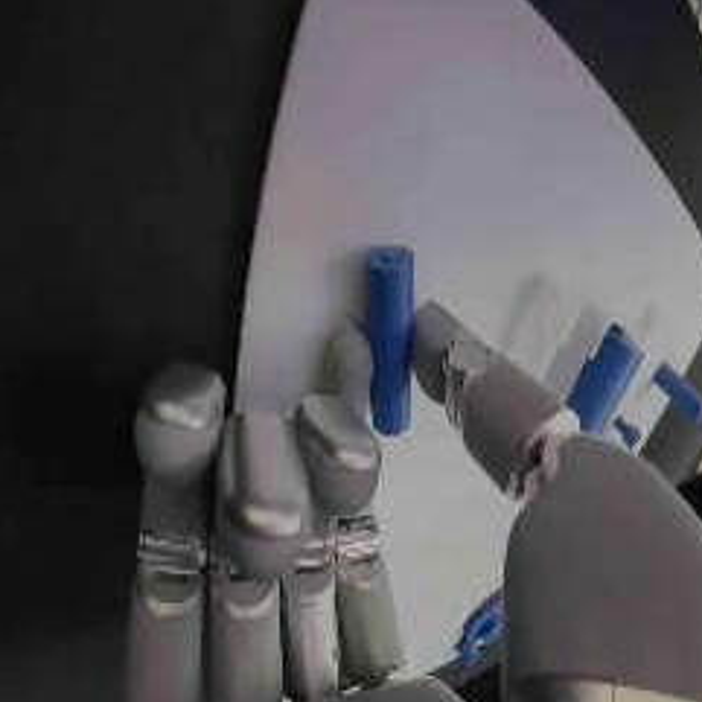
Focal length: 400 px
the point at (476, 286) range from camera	138 mm.
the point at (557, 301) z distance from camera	160 mm.
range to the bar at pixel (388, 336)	120 mm.
